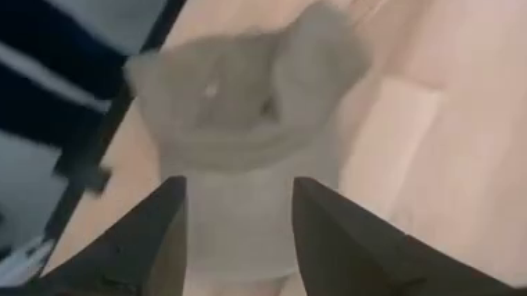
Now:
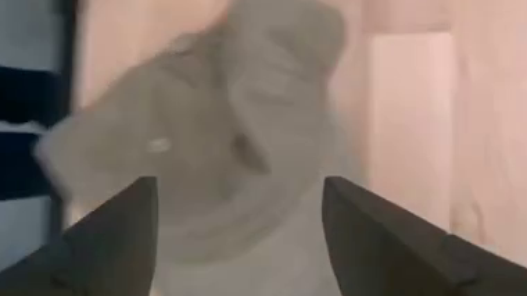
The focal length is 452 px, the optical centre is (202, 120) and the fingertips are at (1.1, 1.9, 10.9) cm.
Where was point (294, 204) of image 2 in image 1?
[290, 152]
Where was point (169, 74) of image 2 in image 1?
[237, 48]
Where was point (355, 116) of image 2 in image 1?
[350, 129]
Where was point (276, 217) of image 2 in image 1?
[275, 155]
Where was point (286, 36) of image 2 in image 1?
[326, 49]
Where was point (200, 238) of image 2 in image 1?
[218, 150]
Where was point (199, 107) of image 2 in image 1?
[249, 76]
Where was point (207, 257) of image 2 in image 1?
[217, 166]
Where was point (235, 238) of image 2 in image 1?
[242, 159]
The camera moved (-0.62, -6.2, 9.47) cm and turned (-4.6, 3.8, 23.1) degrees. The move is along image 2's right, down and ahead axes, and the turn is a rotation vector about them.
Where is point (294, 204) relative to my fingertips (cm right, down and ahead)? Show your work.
In image 1: (290, 152)
Lens distortion: small
Corrected for the turn = (290, 152) rotated by (4.6, -3.8, -23.1) degrees = (258, 86)
Shift in y = 86 - 204 = -118 px
Pixels from centre = 86 - 120 = -34 px
Depth = (focal length · move down - pixels from centre · move ahead) / shift = (452 · (-6.2) - (-34) · 9.47) / (-118) = (-2802.4 - (-321.98)) / (-118) = -2480.42 / (-118) = 21.0 cm
Right of the camera = (x - centre x) · depth / focal length = (294 - 202) · 21.0 / 452 = 4.3 cm
Down from the camera = (y - centre y) · depth / focal length = (204 - 120) · 21.0 / 452 = 3.9 cm
Offset = (right, down, depth) - fingertips = (4.3, 3.9, 21.0) - (1.1, 1.9, 10.9) = (3.2, 2.0, 10.1) cm
Would the fingertips close on that exact spot? no
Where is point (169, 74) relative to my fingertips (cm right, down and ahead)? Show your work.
In image 1: (237, 48)
Lens distortion: small
Corrected for the turn = (237, 48) rotated by (4.6, -3.8, -23.1) degrees = (169, 9)
Shift in y = 9 - 74 = -65 px
Pixels from centre = 9 - 120 = -111 px
Depth = (focal length · move down - pixels from centre · move ahead) / shift = (452 · (-6.2) - (-111) · 9.47) / (-65) = (-2802.4 - (-1051.17)) / (-65) = -1751.23 / (-65) = 26.9 cm
Right of the camera = (x - centre x) · depth / focal length = (169 - 202) · 26.9 / 452 = -2.0 cm
Down from the camera = (y - centre y) · depth / focal length = (74 - 120) · 26.9 / 452 = -2.7 cm
Offset = (right, down, depth) - fingertips = (-2.0, -2.7, 26.9) - (1.1, 1.9, 10.9) = (-3.1, -4.6, 16.0) cm
Would the fingertips close on that exact spot? no
